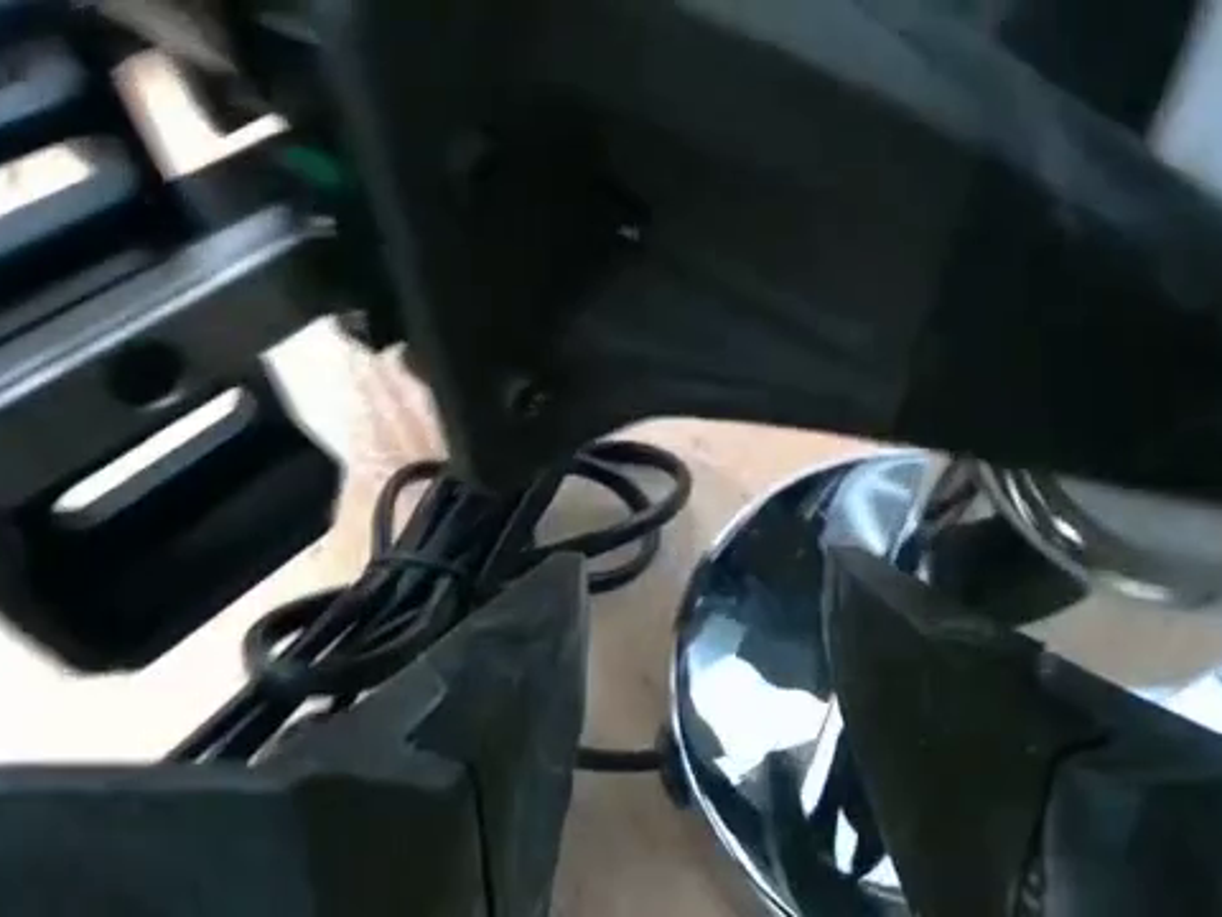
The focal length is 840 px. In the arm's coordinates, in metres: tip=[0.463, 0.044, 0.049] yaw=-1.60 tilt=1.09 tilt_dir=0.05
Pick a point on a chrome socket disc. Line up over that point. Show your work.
Chrome socket disc: pixel (749, 676)
Where the gripper would land: (713, 602)
Error right in the image ≈ 0.005 m
Error up in the image ≈ 0.015 m (measured in the arm's xy plane; from this camera angle, the point appears below the landing spot)
Image right, in the arm's axes = (cos(yaw), sin(yaw)) = (cos(-1.60), sin(-1.60)) = (-0.029, -1.000)
Image up, in the arm's axes = (-sin(yaw), cos(yaw)) = (1.000, -0.029)
Move = error right × image right + error up × image up = 0.005 × (-0.029, -1.000) + 0.015 × (1.000, -0.029) = (0.015, -0.005) m
Target = tip + move = (0.463, 0.044) + (0.015, -0.005) = (0.478, 0.039) m
Length of the move = √(0.015² + (-0.005)²) = 0.016 m
Lined up before moving (within 0.02 m)? 0.016 < 0.02, so yes
